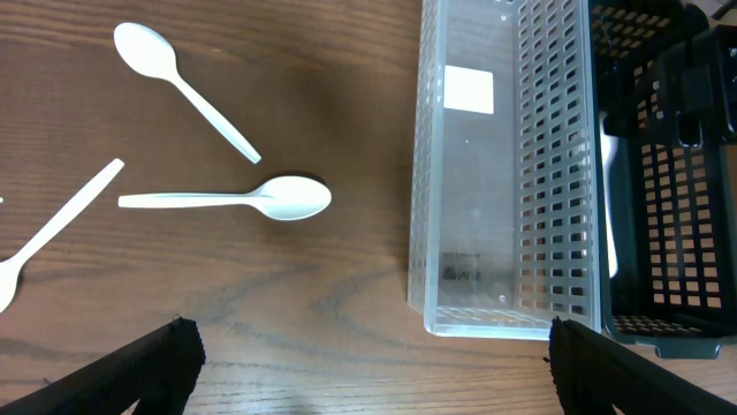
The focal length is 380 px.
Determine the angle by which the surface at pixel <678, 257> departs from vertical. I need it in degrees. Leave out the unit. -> 4
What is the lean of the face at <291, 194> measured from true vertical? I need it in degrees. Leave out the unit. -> 83
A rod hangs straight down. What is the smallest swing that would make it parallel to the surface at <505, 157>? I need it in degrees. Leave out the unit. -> 89
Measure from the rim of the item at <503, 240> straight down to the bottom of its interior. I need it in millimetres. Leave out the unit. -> 91
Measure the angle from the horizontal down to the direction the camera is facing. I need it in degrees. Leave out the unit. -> 76
